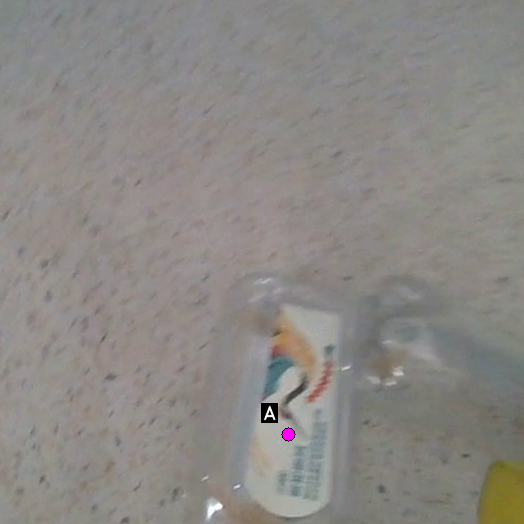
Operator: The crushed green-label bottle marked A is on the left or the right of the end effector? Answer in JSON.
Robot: {"value": "right"}
